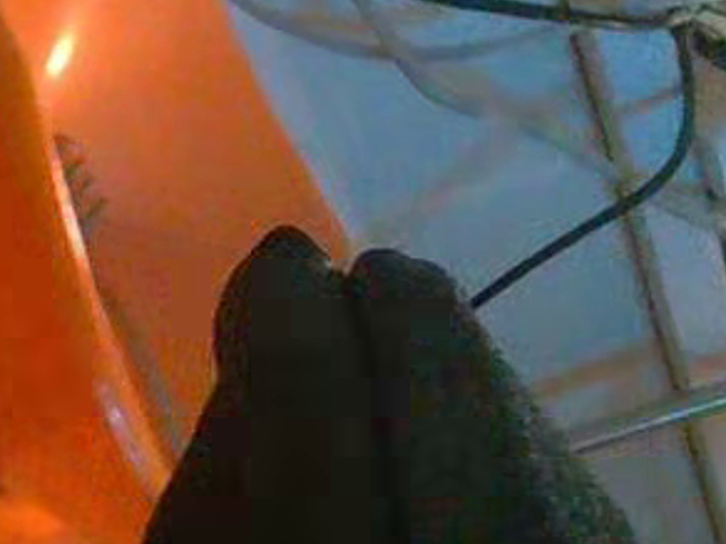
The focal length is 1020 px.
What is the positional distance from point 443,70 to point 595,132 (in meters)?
0.087

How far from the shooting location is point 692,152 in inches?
20.37

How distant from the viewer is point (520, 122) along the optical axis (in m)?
0.523

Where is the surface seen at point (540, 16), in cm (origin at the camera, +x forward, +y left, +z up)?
(45.5, -7.8, 11.3)

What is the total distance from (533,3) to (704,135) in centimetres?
10.7

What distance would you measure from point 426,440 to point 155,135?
0.210 m

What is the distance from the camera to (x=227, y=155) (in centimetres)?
27.9

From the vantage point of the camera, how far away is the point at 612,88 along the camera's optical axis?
1.683ft

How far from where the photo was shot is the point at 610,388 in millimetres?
638

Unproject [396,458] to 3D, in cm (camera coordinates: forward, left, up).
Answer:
(6.7, -0.2, -1.2)

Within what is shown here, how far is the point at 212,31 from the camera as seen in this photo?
0.269 meters

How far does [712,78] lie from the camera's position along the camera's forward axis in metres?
0.516

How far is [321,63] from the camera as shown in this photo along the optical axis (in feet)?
1.629

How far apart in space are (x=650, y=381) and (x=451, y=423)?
57.3 cm

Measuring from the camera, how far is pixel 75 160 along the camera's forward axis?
242 millimetres

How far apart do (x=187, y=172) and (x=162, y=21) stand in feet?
0.135

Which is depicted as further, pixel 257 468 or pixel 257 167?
pixel 257 167

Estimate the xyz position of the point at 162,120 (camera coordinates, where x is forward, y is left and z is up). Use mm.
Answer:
(264, 54, 40)

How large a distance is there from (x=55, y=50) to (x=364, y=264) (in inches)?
6.42
